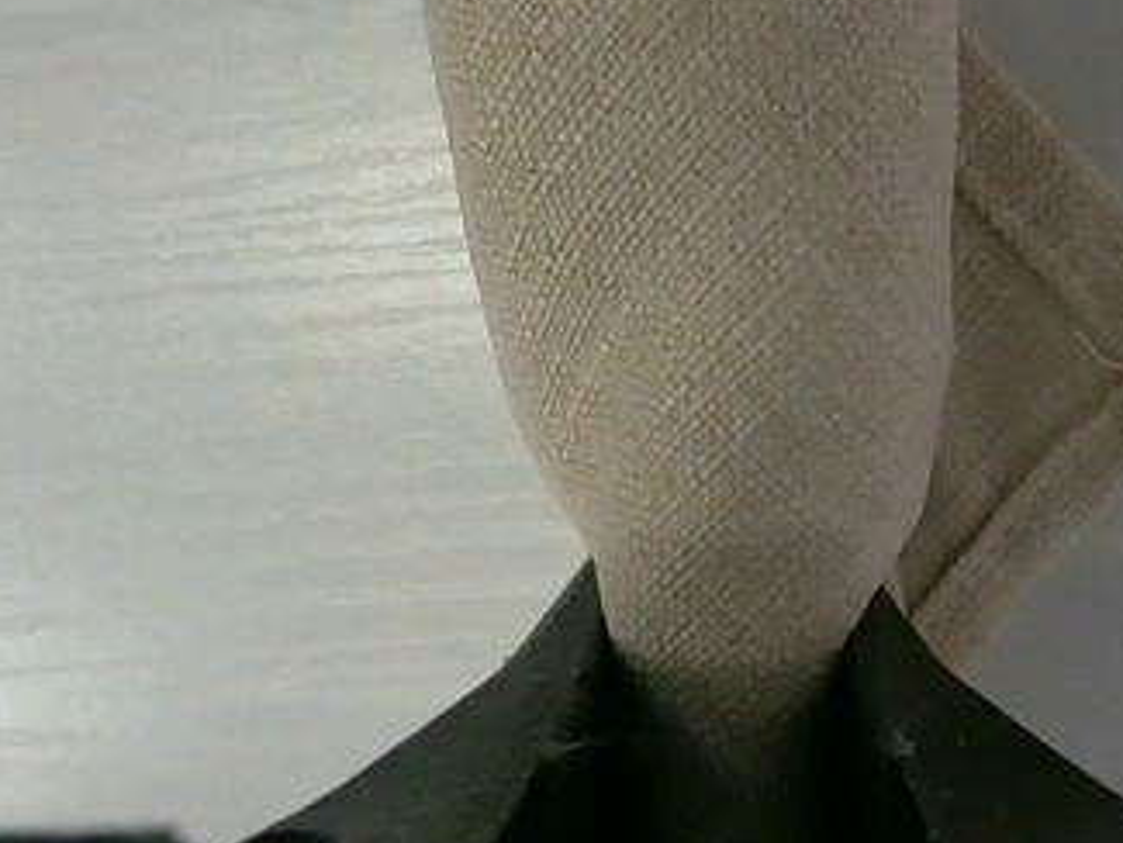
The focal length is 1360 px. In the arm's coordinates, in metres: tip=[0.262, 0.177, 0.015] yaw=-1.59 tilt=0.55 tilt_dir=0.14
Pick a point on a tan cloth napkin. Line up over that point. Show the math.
Tan cloth napkin: pixel (841, 336)
Spot straight below the gripper: (736, 578)
Error right in the picture: about 0.011 m
Error up in the picture: about 0.037 m
Picture right, in the arm's axes = (cos(yaw), sin(yaw)) = (cos(-1.59), sin(-1.59)) = (-0.019, -1.000)
Picture up, in the arm's axes = (-sin(yaw), cos(yaw)) = (1.000, -0.019)
Move = error right * picture right + error up * picture up = 0.011 * (-0.019, -1.000) + 0.037 * (1.000, -0.019) = (0.037, -0.012) m
Goal = tip + move = (0.262, 0.177) + (0.037, -0.012) = (0.299, 0.165) m
Length of the move = sqrt(0.037^2 + (-0.012)^2) = 0.039 m
Lined up before moving (within 0.02 m)? 0.039 >= 0.02, so no
